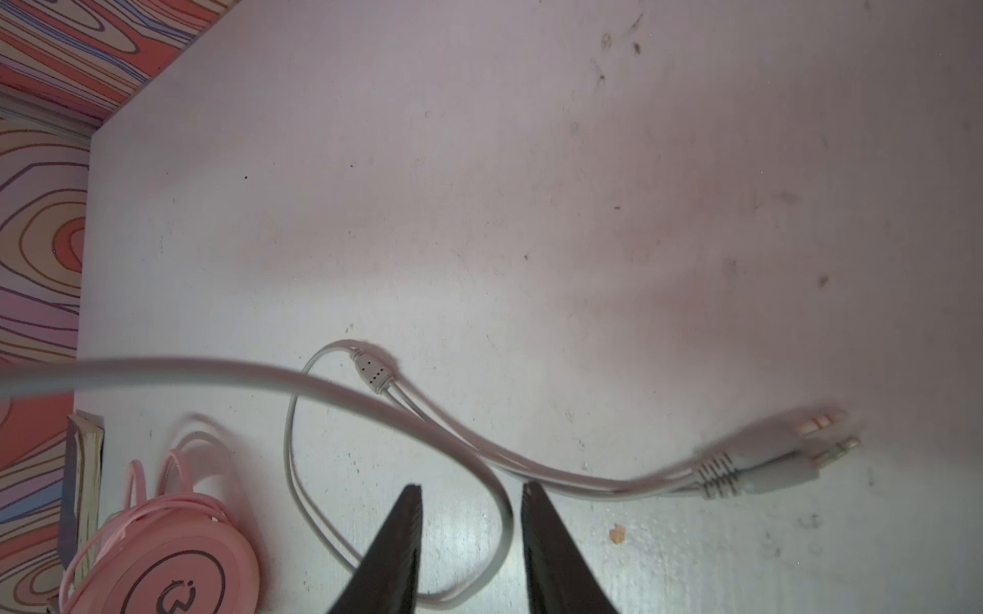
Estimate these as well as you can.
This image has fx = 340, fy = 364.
Operator: Lining up with the pink headphones at <175, 561> — what's the left/right and up/down move for the gripper? In centimeters, please.
Robot: left: 19.9 and down: 16.4
Operator: Along the approach vector, what's the offset from the TCP to the pink headphones at <175, 561>? In centimeters, please.
Robot: 7.6
